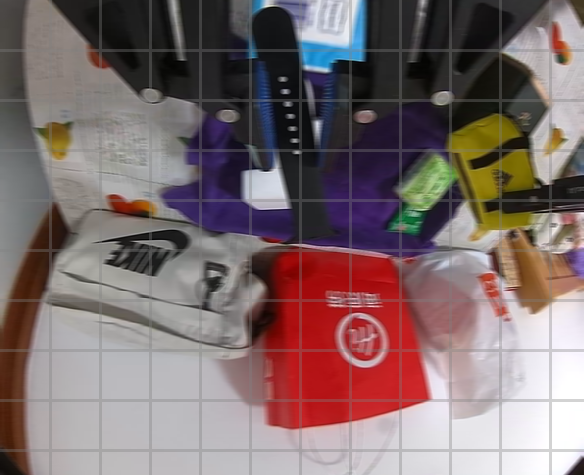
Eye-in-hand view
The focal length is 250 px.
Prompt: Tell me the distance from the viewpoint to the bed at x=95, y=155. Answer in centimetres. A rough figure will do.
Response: Around 25 cm.

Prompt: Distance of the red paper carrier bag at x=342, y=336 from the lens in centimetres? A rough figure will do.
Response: Around 33 cm.

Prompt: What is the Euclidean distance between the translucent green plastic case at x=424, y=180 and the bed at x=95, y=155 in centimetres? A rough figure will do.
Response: Around 42 cm.

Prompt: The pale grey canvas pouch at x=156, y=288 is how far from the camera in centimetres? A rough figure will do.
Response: Around 29 cm.

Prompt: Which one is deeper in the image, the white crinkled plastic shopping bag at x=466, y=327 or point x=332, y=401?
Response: The white crinkled plastic shopping bag at x=466, y=327.

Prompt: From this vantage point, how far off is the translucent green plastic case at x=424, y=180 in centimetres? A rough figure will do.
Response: Around 27 cm.

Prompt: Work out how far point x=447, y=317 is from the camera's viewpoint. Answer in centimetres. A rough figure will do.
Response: Around 37 cm.

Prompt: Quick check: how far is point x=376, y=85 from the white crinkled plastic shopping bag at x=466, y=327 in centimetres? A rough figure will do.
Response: Around 42 cm.

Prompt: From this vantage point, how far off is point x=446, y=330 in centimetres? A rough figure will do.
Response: Around 36 cm.

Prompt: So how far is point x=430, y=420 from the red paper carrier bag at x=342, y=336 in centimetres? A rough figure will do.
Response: Around 33 cm.

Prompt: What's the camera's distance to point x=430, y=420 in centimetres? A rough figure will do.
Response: Around 37 cm.

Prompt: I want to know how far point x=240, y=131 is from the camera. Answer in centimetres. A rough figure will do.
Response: Around 9 cm.

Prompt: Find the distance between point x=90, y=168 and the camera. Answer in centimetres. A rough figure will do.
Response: Around 26 cm.

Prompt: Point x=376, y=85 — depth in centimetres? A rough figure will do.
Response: Around 6 cm.

